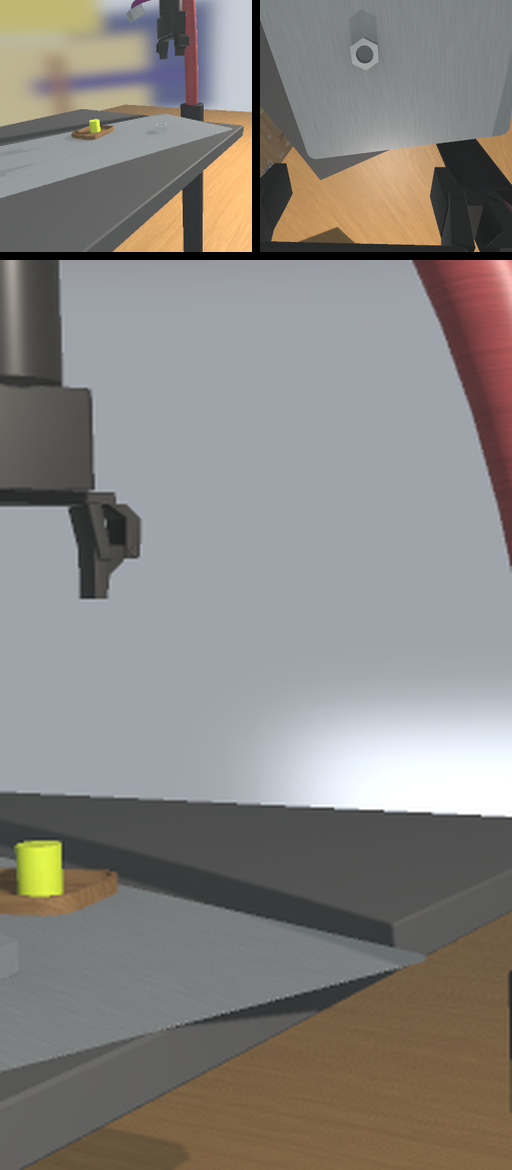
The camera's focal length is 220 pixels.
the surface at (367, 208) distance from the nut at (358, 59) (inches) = 58
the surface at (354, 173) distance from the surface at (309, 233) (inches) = 27
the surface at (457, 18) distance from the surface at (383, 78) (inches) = 4
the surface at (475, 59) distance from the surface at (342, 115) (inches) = 7
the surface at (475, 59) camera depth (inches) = 11
